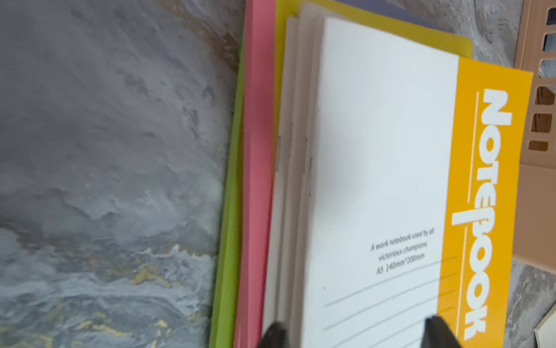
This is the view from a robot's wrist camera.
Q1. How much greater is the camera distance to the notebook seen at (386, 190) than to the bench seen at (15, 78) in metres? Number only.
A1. 0.021

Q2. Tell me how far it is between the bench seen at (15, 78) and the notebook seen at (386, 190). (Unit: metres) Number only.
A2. 0.119

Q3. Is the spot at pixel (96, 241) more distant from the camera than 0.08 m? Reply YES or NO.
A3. YES

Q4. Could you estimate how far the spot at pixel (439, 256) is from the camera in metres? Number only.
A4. 0.160

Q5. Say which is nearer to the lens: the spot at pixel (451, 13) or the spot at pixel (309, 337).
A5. spot at pixel (309, 337)

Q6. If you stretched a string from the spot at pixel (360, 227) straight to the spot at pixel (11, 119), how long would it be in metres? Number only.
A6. 0.108

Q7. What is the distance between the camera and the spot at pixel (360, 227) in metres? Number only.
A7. 0.133

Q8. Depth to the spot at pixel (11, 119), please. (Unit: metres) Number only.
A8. 0.117

